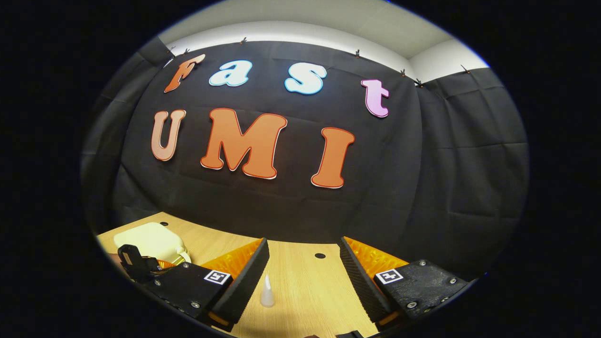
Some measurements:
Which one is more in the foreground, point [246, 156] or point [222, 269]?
point [222, 269]
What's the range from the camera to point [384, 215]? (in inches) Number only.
28.6
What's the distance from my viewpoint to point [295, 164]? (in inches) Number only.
25.5
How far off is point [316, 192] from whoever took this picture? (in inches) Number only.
26.7
